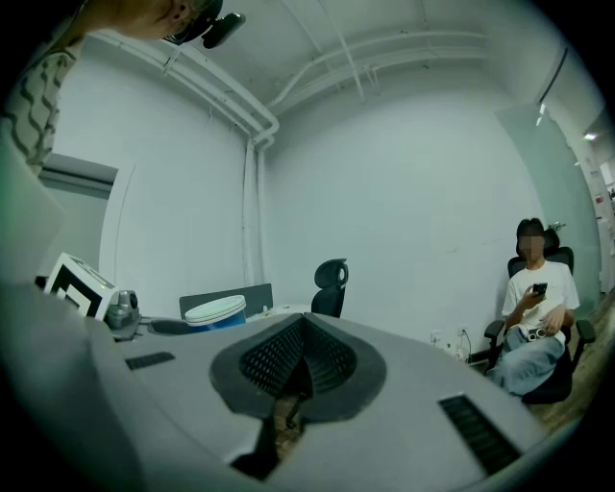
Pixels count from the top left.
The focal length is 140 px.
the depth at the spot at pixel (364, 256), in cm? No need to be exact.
120 centimeters.
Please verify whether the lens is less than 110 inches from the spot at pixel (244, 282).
Yes.
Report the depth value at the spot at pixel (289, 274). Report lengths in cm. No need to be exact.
149 centimeters.
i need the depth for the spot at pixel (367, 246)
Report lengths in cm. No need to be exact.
120 centimeters.
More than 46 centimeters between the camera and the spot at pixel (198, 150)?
Yes.
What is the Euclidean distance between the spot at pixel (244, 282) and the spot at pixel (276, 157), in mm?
1626 millimeters.
